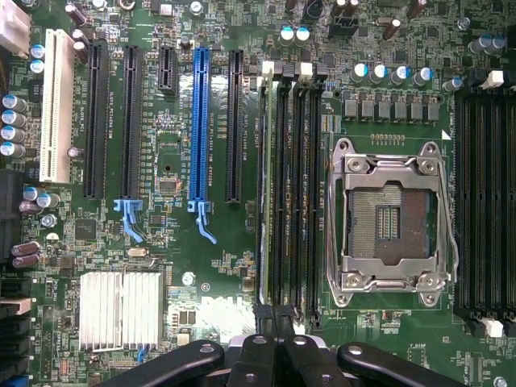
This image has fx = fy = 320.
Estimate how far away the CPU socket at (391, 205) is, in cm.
19.5
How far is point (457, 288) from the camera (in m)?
0.20
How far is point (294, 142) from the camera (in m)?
0.19
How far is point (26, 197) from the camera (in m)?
0.18
